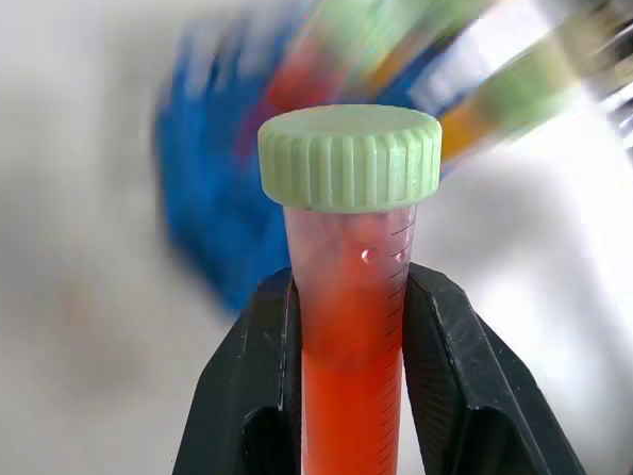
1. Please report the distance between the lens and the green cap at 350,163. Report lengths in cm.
6.8 cm
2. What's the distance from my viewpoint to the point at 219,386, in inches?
2.4 in
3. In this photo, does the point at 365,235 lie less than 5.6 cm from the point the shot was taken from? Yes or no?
no
